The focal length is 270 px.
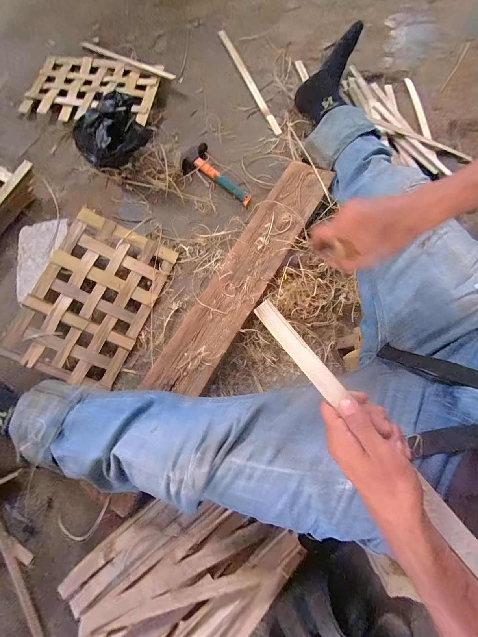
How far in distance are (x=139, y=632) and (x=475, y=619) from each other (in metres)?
0.515

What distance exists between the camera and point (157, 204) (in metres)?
0.678

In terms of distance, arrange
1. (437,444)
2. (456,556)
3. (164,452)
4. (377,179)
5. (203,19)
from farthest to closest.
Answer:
(203,19) → (377,179) → (164,452) → (437,444) → (456,556)

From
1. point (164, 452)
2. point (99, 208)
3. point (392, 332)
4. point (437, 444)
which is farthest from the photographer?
point (99, 208)

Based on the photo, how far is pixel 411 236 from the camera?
0.981 feet

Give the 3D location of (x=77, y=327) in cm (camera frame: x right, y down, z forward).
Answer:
(-33.7, 1.9, 56.5)

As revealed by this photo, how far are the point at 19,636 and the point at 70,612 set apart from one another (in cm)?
8.4

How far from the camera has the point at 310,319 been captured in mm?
602

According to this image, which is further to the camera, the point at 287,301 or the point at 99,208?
the point at 99,208

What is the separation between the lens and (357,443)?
0.250 metres

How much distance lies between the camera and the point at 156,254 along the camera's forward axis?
62.7cm

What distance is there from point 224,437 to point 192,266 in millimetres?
401

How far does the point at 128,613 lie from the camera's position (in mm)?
452

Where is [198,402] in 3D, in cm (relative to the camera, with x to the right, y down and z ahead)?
(-6.6, 13.7, 44.1)

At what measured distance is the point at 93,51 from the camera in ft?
2.566

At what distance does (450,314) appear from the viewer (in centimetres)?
38.5

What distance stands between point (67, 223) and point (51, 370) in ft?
1.034

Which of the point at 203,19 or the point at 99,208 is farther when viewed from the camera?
the point at 203,19

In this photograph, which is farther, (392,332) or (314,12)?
(314,12)

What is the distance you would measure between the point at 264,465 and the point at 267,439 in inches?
1.24

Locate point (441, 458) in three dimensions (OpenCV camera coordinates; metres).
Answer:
(0.223, 0.154, 0.297)

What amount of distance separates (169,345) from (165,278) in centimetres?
17.0

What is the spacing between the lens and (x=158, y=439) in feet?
1.294
